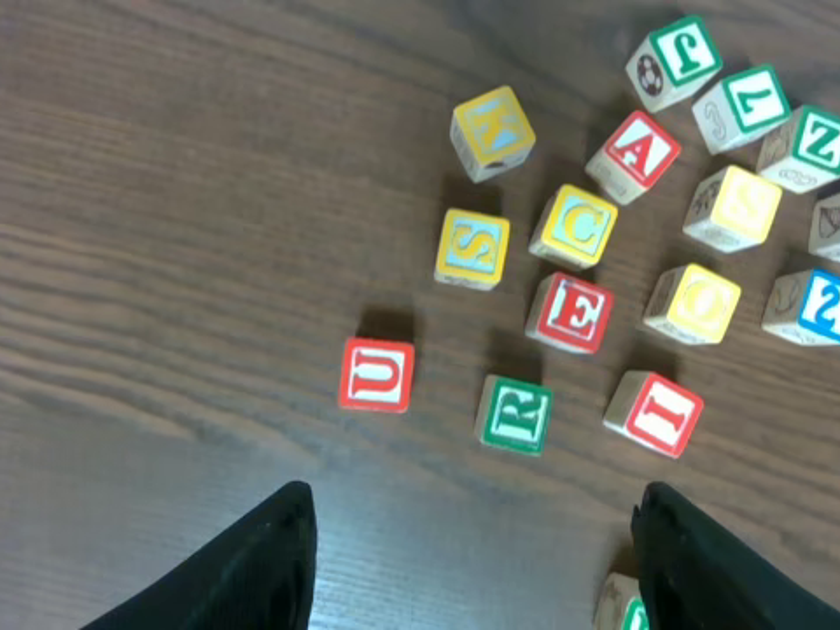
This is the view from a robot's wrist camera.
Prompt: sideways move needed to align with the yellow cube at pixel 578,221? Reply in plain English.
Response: For the yellow cube at pixel 578,221: 5.0 centimetres to the right.

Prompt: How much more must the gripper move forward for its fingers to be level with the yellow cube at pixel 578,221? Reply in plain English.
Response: The yellow cube at pixel 578,221 is 18.6 centimetres ahead.

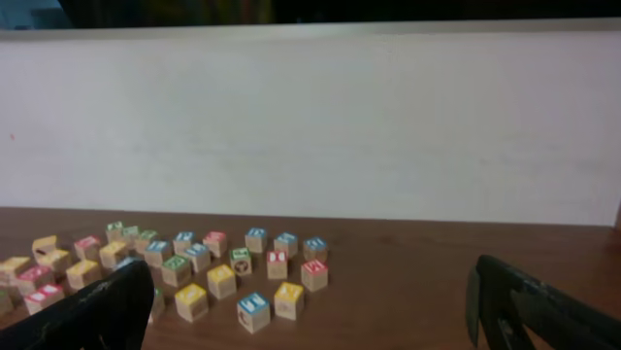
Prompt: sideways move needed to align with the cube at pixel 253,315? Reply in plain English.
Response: For the cube at pixel 253,315: 6.6 centimetres to the left.

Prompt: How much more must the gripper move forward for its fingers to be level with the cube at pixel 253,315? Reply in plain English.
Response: The cube at pixel 253,315 is 19.9 centimetres ahead.

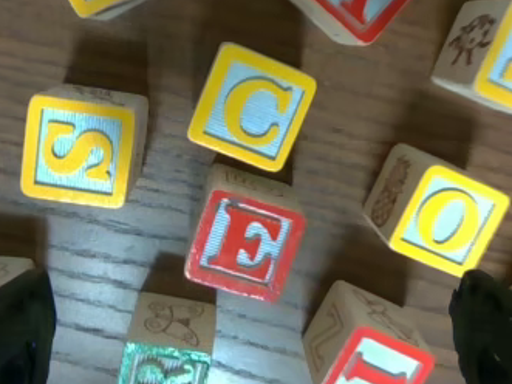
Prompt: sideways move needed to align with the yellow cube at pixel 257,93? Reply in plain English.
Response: For the yellow cube at pixel 257,93: 0.3 centimetres to the right.

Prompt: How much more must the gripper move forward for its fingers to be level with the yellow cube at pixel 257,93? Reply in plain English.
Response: The yellow cube at pixel 257,93 is 6.1 centimetres ahead.

